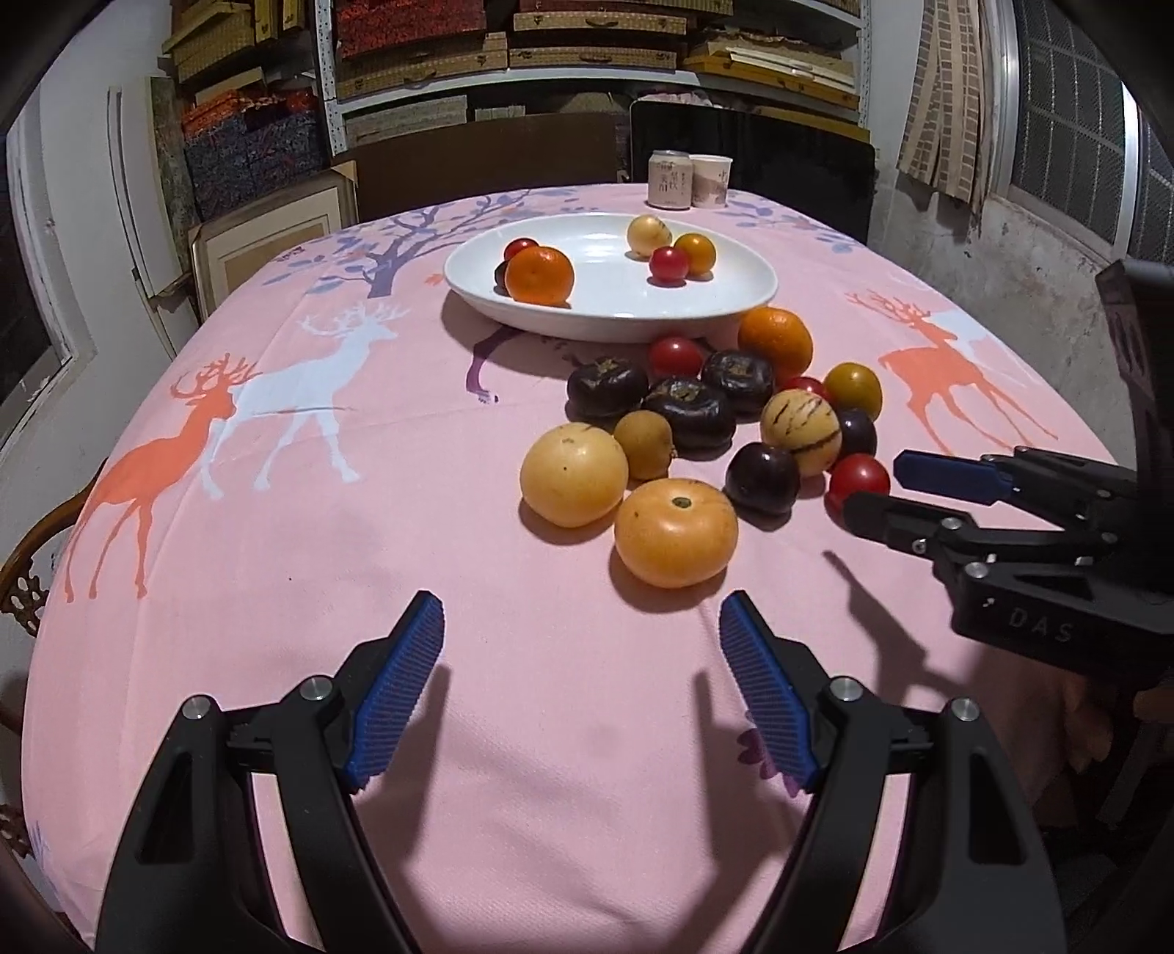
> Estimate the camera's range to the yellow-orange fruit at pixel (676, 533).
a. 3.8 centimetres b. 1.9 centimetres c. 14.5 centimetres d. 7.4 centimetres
c
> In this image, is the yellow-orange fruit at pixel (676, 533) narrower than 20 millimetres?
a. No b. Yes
a
